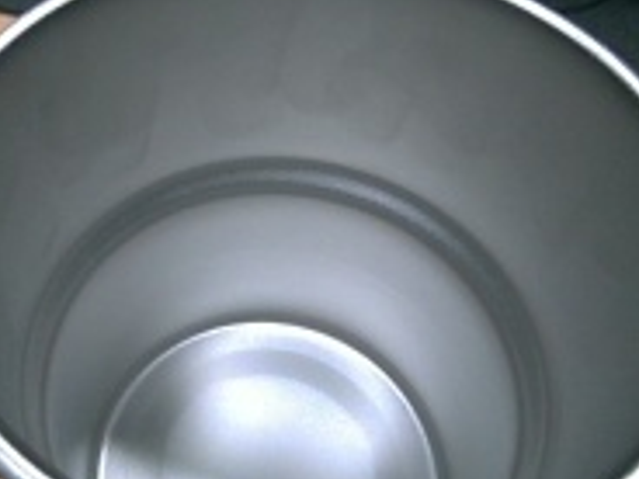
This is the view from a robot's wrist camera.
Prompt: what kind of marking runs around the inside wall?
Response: a curved ridge or groove

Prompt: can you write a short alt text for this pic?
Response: a close-up view looking down into an empty, round grey metal container.

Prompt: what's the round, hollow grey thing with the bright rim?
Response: a metal container, like a cup or pot

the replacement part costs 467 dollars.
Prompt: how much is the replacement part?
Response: it costs 467 dollars.

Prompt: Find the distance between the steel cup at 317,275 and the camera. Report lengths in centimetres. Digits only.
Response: 11.6

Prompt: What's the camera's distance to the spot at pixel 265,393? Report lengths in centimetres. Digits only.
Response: 11.7

